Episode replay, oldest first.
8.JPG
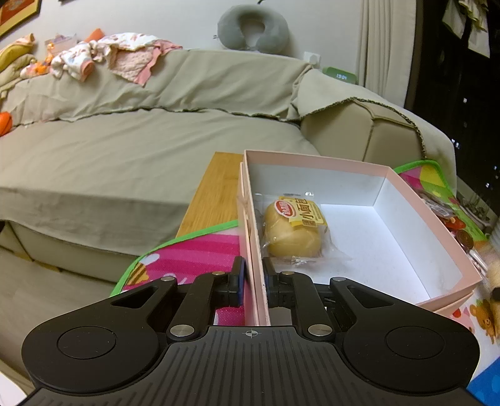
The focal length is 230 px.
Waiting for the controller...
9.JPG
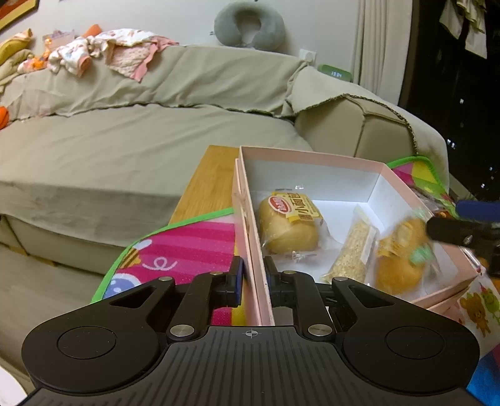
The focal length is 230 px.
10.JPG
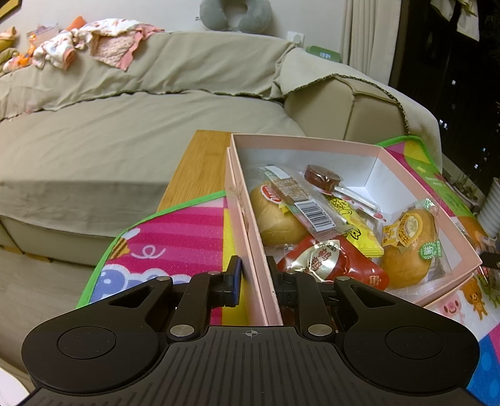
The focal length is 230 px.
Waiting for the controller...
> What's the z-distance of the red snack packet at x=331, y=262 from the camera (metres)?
0.150
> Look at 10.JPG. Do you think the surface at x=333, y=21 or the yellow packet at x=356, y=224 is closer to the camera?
yellow packet at x=356, y=224
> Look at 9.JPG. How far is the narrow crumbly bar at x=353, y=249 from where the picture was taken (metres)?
0.203
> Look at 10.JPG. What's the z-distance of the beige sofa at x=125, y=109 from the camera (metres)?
0.633
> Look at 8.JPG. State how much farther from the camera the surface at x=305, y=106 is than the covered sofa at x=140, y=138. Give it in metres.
0.103
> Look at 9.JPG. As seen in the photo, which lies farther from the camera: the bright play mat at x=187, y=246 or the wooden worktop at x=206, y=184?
wooden worktop
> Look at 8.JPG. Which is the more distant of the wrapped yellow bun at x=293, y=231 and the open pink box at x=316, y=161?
open pink box
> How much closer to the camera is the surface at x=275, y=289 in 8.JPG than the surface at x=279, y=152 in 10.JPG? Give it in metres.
0.144
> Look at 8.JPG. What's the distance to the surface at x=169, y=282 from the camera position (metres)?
0.083
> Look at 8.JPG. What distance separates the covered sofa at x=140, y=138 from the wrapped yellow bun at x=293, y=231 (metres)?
0.572
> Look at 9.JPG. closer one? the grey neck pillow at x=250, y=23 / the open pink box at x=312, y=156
open pink box
